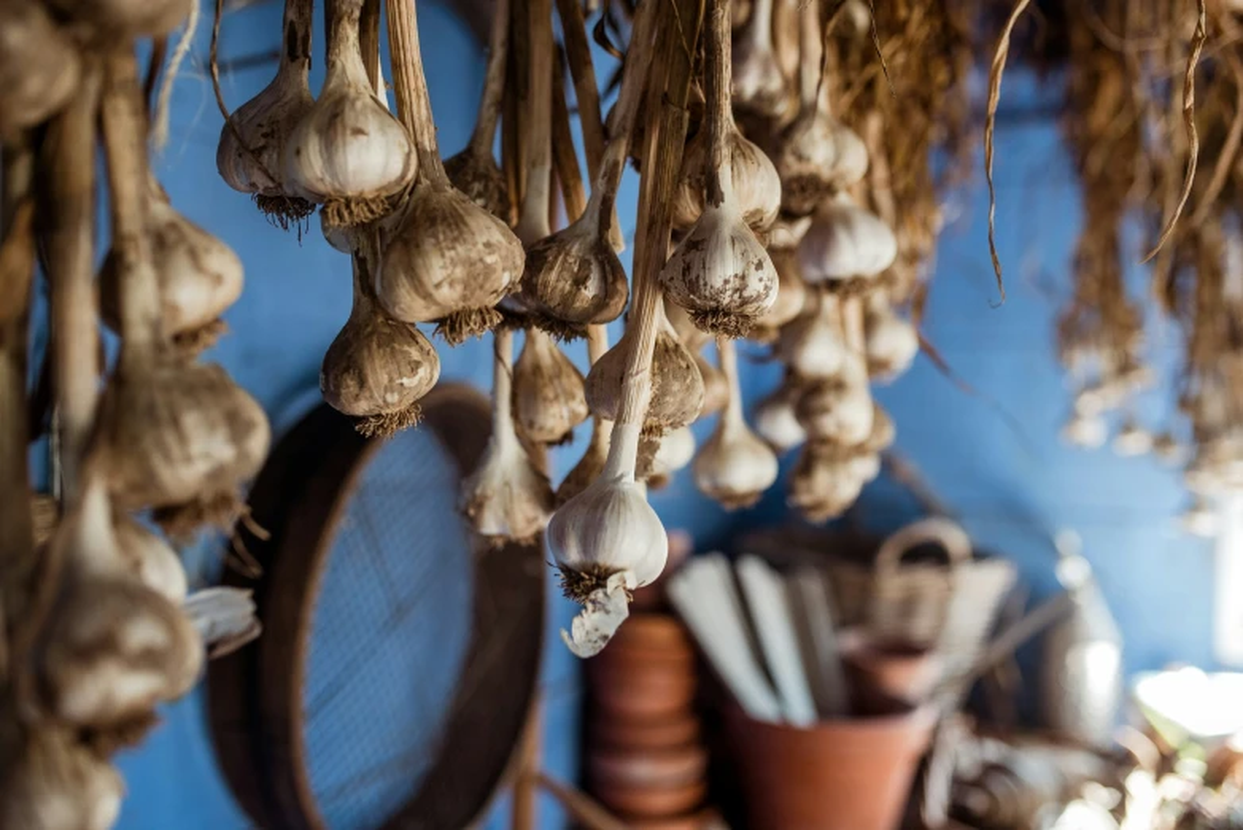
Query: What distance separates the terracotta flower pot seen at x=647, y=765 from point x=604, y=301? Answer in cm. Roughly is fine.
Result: 93cm or so.
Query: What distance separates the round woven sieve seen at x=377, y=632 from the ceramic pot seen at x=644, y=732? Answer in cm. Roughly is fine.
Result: 42cm or so.
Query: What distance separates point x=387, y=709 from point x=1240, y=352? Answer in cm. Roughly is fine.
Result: 90cm or so.
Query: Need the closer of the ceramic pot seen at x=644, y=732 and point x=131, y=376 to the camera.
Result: Looks like point x=131, y=376.
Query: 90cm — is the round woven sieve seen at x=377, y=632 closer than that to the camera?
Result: No.
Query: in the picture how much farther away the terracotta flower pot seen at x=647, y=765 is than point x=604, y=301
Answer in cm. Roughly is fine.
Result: Around 82cm deeper.
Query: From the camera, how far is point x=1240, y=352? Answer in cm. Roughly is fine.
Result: Roughly 134cm.
